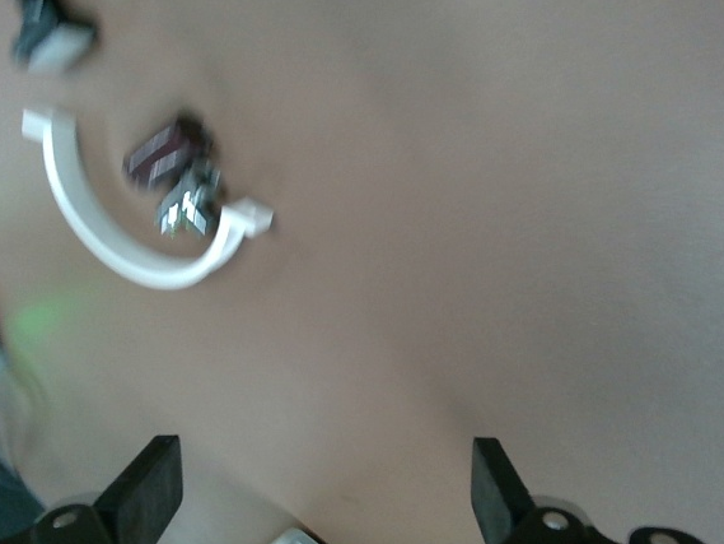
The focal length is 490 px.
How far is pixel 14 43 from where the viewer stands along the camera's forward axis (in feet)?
1.04

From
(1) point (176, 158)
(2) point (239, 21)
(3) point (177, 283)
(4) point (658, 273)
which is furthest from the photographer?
(3) point (177, 283)

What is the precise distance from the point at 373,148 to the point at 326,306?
120 mm

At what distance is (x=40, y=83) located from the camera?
0.36 m

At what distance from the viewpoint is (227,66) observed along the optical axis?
0.30 metres

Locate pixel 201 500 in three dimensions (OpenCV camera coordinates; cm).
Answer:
(-17.3, 24.6, 52.4)

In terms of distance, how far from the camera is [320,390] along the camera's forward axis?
391 mm

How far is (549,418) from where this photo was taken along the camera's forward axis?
33.0 cm

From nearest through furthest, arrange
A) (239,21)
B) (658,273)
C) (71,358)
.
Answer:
(658,273) → (239,21) → (71,358)

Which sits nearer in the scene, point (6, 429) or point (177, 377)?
point (177, 377)

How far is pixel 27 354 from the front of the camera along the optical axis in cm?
51.9

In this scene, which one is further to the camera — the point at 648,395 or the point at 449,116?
the point at 648,395

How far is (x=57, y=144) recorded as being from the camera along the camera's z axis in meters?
0.36

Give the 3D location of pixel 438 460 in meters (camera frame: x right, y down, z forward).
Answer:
(0.059, 0.146, 0.380)

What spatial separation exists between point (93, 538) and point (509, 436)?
30.1 cm

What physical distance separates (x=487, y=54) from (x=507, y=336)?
16.7 centimetres

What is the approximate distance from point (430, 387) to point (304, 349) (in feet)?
0.33

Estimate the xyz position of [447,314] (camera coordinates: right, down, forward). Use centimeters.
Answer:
(5.6, 2.7, 32.2)

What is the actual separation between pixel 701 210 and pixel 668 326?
68 mm

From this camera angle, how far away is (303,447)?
1.405 ft

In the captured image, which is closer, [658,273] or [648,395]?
[658,273]

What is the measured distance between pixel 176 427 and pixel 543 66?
443 mm

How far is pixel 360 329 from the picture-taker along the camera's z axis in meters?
0.35
